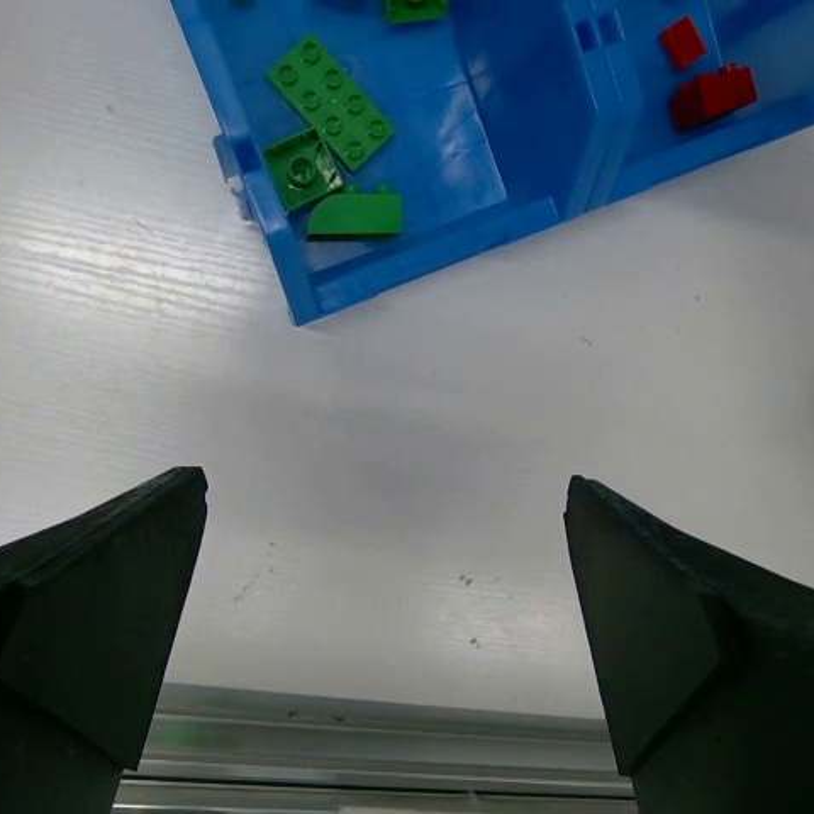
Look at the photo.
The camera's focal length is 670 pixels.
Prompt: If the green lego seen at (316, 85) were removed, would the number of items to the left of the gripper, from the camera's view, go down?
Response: yes

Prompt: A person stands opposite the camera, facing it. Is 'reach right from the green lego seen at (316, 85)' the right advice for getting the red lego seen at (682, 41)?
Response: no

